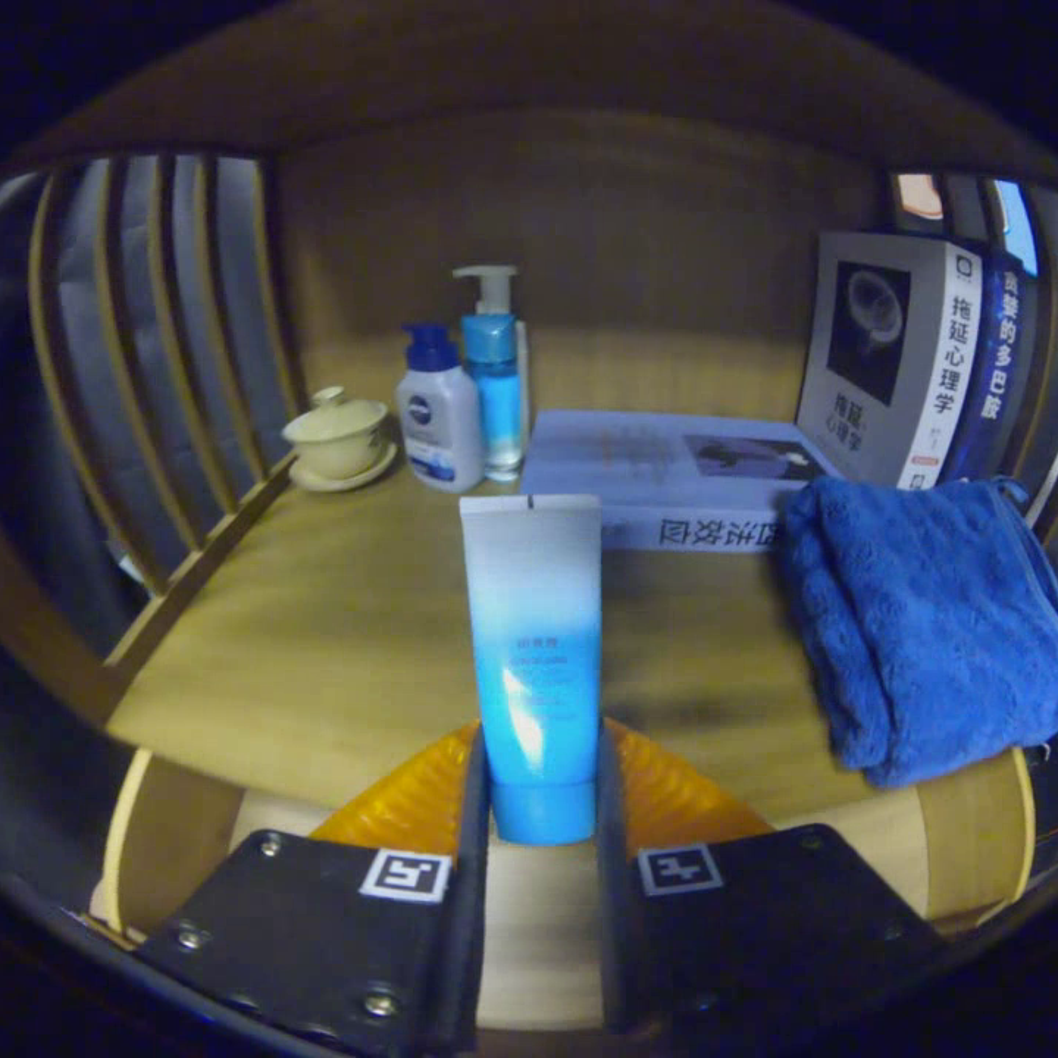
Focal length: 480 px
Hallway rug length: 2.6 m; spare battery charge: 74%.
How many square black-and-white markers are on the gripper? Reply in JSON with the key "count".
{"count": 2}
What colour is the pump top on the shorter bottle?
The pump top on the shorter bottle is dark blue.
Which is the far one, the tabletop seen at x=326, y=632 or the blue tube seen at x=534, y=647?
the tabletop
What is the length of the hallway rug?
The hallway rug is 2.6 m long.
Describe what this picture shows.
A gripper holds a squeeze tube in front of a wooden surface with a lidded cup, two pump bottles, some books and a folded towel on it.
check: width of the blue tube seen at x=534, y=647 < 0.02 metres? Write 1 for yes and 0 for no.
0
